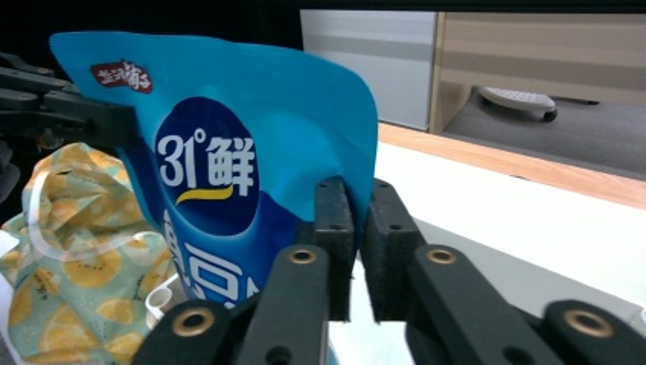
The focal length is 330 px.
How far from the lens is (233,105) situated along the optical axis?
5.56 inches

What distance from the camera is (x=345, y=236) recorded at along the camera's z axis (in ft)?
0.25

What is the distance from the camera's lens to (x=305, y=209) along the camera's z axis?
136 millimetres

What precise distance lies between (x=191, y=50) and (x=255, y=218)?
0.08m

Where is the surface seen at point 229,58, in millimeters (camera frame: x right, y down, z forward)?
(-37, -50, 133)

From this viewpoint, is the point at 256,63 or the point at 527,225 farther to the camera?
the point at 527,225

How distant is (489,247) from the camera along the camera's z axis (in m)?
0.25

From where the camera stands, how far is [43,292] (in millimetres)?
257

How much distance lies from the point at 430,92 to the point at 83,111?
1529 mm

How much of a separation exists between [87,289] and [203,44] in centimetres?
22.0

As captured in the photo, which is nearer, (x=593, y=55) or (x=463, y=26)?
(x=593, y=55)

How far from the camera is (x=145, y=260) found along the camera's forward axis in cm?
26.6

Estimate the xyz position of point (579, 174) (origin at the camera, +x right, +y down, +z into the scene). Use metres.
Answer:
(0.356, -0.011, 0.455)

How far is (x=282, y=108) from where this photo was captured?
11.5 centimetres

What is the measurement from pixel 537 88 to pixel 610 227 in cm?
113.4

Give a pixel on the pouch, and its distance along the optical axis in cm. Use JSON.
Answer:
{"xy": [229, 143], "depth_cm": 14.9}

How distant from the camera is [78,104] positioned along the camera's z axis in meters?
0.17

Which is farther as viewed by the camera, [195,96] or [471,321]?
[195,96]

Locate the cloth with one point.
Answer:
(75, 251)
